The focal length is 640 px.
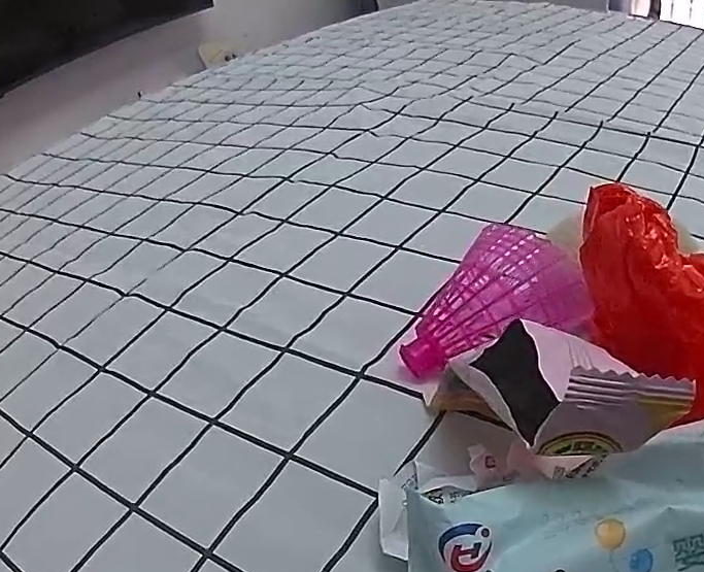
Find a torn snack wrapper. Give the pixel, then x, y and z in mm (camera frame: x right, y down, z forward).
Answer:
[572, 395], at (41, 20, 111)

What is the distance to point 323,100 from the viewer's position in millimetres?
579

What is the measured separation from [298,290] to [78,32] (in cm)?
135.2

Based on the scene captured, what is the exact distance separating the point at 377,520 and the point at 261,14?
76.26 inches

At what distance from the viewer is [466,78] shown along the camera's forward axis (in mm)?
601

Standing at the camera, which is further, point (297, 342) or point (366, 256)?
point (366, 256)

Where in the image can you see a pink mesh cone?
(500, 297)

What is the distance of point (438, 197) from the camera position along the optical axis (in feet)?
1.245

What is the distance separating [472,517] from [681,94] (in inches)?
23.01

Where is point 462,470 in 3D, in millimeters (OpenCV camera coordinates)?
(37, 62, 206)

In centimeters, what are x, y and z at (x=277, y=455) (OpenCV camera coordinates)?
(-2.8, 6.0, 22.2)

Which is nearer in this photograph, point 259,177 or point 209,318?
point 209,318

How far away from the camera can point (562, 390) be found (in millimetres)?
113

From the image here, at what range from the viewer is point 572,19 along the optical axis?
2.975 feet

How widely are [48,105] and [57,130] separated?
68 mm

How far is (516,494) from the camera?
123mm

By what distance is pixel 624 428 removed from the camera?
11.2 centimetres

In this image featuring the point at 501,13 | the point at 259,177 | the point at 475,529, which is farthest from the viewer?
the point at 501,13

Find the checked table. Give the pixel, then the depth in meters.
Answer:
[129,323], 0.310 meters

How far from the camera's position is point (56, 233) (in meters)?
0.425
